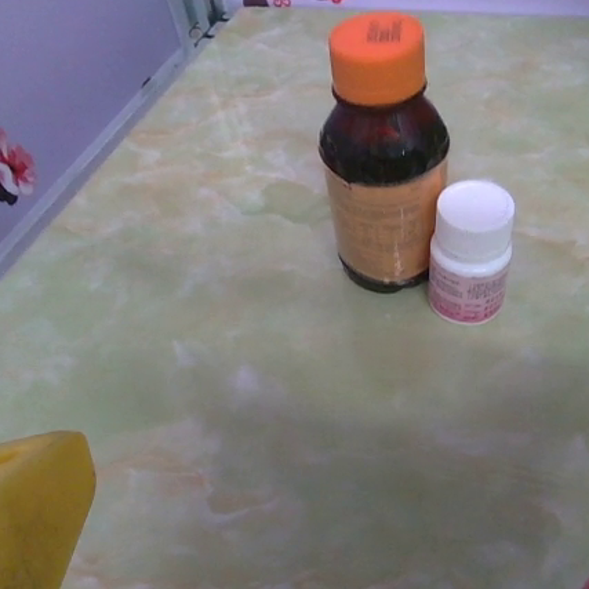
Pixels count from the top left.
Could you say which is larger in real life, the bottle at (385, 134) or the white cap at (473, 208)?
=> The bottle.
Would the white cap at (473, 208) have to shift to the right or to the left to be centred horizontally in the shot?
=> Left.
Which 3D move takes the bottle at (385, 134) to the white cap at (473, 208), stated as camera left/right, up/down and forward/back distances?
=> Right 3.0 cm / down 2.2 cm / forward 1.1 cm.
